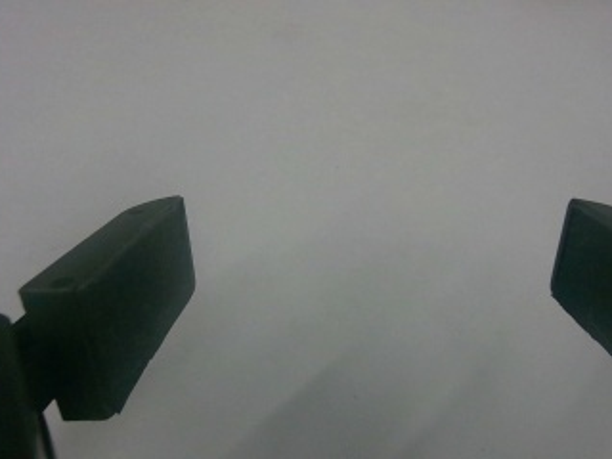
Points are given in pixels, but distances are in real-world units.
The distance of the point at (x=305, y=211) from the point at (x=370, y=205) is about 0.029 m.
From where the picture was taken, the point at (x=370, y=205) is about 0.182 m away.
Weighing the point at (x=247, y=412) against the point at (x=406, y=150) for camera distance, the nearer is the point at (x=247, y=412).
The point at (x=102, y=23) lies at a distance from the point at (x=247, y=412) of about 0.304 m.
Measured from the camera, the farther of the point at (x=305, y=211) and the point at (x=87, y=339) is the point at (x=305, y=211).
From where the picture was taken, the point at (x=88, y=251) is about 0.078 m away.
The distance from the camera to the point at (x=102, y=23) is 0.314 m.
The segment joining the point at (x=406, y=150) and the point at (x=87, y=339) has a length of 0.171 m.
